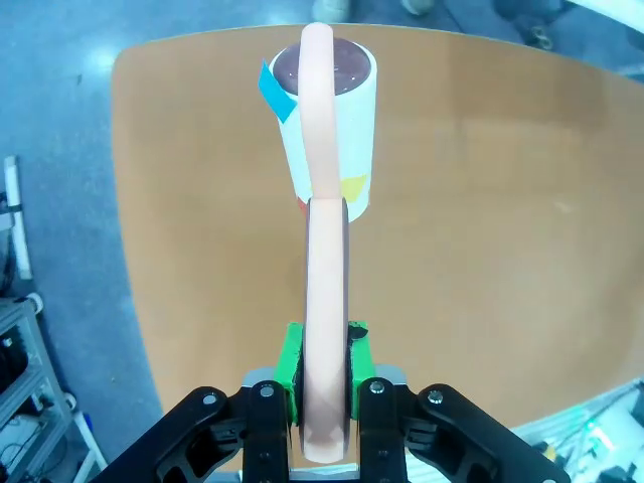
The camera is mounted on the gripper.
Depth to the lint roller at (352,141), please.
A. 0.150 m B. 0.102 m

A. 0.150 m

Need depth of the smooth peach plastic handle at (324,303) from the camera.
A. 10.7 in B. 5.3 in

B. 5.3 in

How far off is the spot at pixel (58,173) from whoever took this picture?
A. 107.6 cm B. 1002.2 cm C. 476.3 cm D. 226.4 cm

A. 107.6 cm

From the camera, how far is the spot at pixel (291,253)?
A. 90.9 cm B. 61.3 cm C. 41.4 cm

C. 41.4 cm

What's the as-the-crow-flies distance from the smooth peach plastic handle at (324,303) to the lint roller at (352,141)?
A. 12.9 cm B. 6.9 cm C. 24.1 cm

B. 6.9 cm

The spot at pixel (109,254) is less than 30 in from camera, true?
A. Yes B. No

B. No

